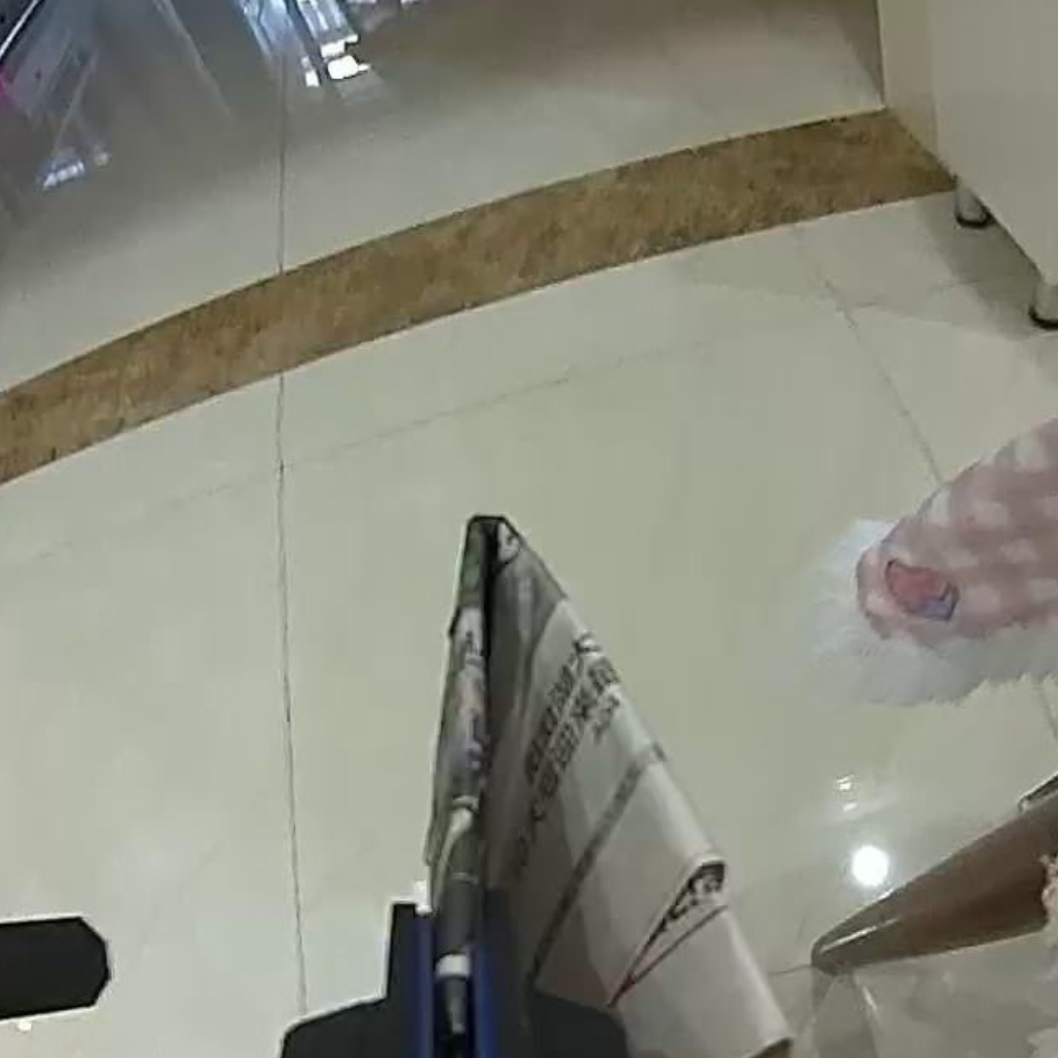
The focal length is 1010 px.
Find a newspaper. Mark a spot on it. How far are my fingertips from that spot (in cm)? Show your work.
Where the fingertips would meet: pixel (447, 957), depth: about 12.9 cm
Newspaper: pixel (558, 806), depth: about 13.5 cm
Ahead = object depth - fingertip depth = 13.5 - 12.9 = 0.6 cm
Right of the fingertips: about 1.5 cm
Down from the fingertips: about -1.9 cm
Total distance = sqrt(ahead^2 + right^2 + down^2) = sqrt(0.6^2 + 1.5^2 + (-1.9)^2) = 2.5 cm
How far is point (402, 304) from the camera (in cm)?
145.2
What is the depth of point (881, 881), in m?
0.848
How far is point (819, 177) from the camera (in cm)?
134.3
